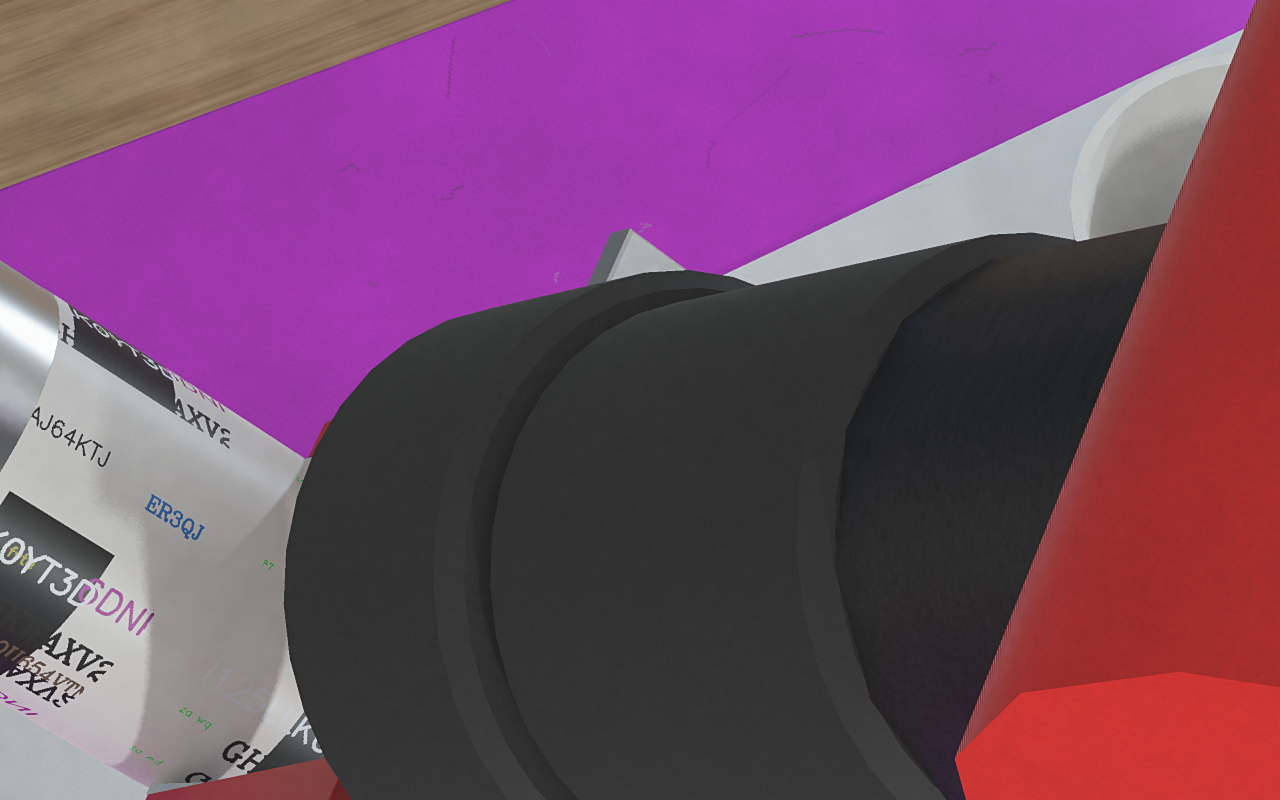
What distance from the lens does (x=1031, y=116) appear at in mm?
895

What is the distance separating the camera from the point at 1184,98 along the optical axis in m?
0.805

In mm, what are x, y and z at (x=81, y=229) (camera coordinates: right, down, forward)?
(-145, -44, 879)

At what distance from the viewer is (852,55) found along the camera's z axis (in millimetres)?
904

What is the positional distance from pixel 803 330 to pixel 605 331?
0.052m

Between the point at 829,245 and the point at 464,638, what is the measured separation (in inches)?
18.24

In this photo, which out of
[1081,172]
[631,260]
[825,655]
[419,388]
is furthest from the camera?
[1081,172]

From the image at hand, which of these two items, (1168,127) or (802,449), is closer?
(802,449)

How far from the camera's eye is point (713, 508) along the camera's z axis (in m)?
0.384

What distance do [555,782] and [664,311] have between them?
6.1cm

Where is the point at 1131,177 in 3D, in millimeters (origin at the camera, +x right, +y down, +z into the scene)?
(118, -54, 817)

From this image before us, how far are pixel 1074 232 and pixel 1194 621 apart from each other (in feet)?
1.625

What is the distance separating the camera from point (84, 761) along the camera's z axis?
807 mm

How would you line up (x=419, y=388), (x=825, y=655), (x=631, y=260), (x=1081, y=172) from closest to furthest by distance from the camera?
(x=825, y=655) → (x=419, y=388) → (x=631, y=260) → (x=1081, y=172)

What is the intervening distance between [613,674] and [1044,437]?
0.078m

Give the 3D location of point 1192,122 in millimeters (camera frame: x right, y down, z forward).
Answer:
(133, -67, 814)

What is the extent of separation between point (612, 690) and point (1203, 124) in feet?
1.462

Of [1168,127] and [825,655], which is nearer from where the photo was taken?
[825,655]

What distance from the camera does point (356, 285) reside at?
2.857ft

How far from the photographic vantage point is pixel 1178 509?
0.984 feet

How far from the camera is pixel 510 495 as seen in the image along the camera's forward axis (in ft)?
1.382

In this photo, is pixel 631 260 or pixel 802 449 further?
pixel 631 260

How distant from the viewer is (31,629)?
1.675 feet
